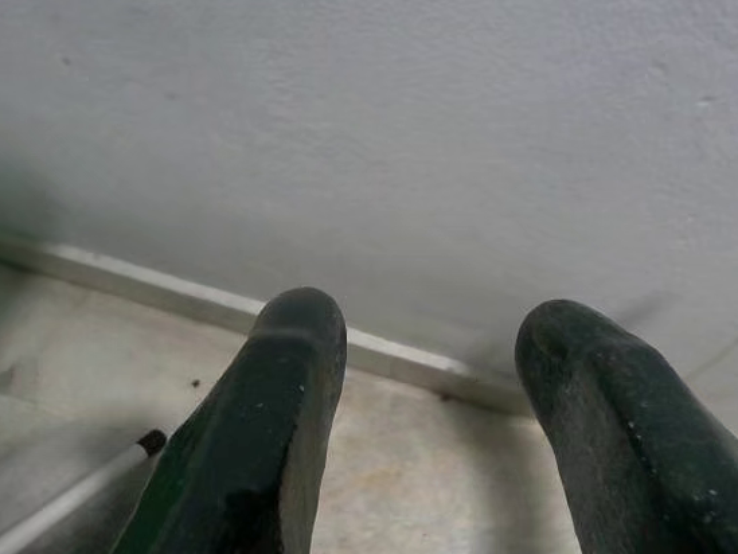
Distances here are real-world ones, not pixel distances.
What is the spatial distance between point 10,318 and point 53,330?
7.2 cm

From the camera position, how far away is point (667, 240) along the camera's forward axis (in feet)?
1.356

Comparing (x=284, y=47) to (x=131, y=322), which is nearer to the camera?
(x=284, y=47)

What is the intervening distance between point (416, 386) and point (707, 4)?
1.976ft

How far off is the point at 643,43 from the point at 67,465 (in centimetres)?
77.9

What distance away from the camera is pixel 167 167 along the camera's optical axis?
0.528m

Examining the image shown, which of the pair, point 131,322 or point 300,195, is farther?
point 131,322

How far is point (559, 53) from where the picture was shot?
0.315 metres

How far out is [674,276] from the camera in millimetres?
447

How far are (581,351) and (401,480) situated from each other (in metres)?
0.694

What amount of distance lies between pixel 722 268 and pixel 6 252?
0.938 m

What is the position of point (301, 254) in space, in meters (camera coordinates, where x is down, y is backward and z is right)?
(-0.024, -0.592, -0.071)

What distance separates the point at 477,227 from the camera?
0.468 m

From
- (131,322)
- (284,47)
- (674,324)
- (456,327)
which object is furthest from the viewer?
(131,322)

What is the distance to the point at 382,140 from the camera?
16.37 inches

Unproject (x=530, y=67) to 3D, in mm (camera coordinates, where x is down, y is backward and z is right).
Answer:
(-128, -328, 99)

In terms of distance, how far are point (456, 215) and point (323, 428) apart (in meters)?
0.396

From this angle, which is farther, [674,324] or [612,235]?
[674,324]

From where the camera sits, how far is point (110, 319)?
83.3 cm

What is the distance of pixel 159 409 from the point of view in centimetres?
76.2

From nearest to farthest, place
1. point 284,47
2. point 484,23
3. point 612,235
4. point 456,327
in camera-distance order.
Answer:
point 484,23 → point 284,47 → point 612,235 → point 456,327

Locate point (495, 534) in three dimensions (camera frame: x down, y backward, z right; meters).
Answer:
(0.331, -0.699, 0.163)

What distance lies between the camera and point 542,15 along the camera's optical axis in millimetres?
300
